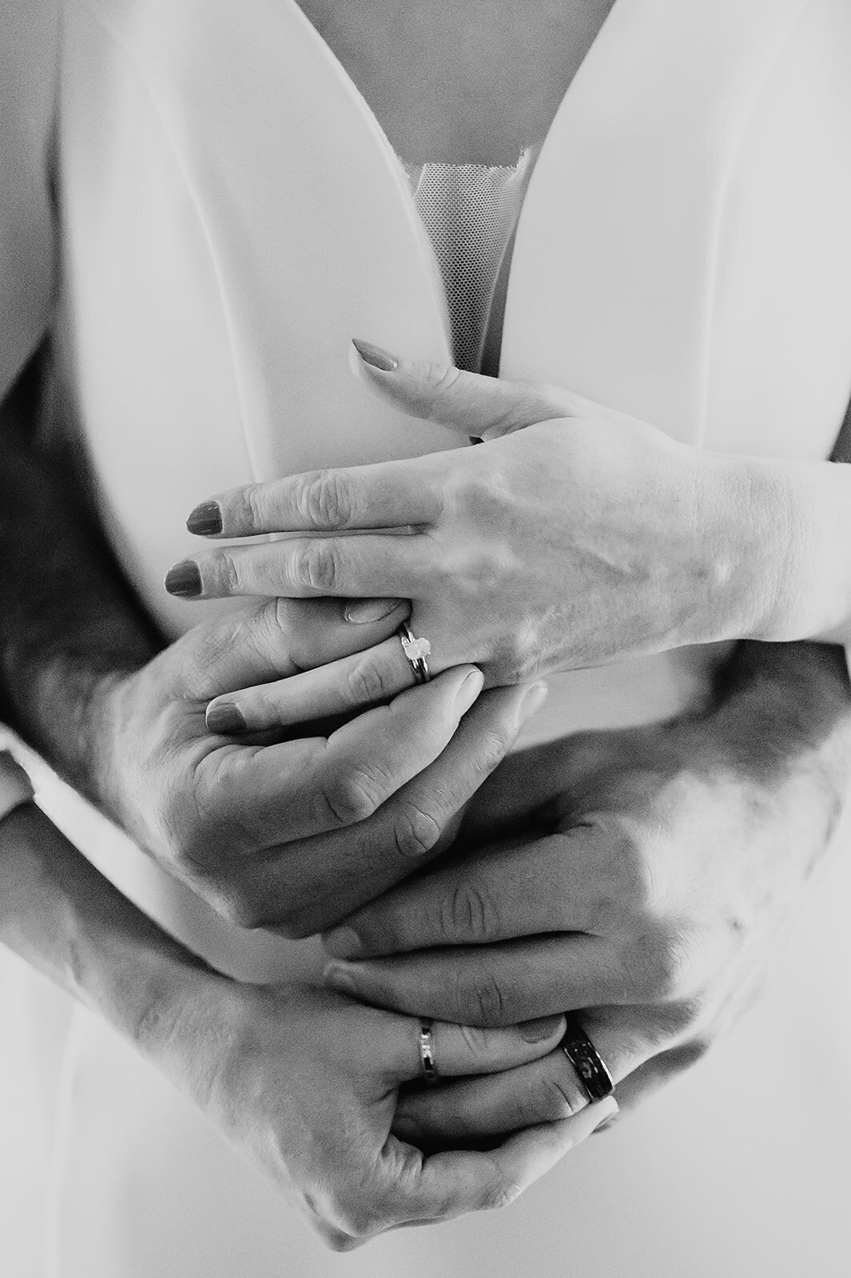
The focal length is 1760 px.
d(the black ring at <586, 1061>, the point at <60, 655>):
19.1cm
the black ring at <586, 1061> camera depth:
45.5cm
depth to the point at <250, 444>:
46.7cm
